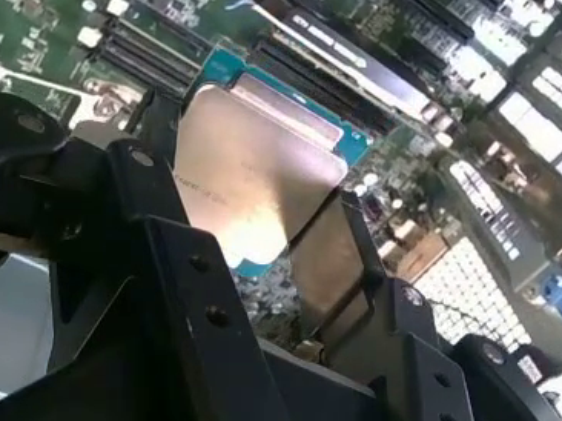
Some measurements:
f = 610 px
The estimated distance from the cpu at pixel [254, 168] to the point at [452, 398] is 0.071 m.
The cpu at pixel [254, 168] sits 0.144 m from the camera.
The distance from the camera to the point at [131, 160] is 0.110 m.
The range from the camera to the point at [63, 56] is 0.302 m.
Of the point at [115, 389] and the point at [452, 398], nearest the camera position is the point at [115, 389].
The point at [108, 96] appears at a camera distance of 0.311 m.
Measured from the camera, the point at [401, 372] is 0.094 m away.
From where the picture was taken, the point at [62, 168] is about 0.103 m away.
